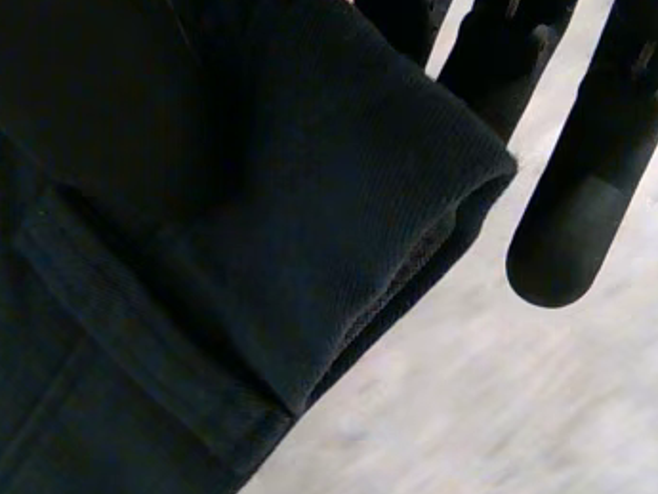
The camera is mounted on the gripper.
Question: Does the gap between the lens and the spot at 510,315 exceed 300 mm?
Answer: yep

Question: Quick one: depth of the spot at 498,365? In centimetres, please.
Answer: 52.0

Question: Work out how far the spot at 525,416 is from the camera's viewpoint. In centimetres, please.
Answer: 50.6

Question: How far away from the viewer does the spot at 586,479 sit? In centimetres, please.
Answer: 49.5

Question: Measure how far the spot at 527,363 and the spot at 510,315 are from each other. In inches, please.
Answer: 1.4

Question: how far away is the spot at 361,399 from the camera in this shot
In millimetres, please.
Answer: 513

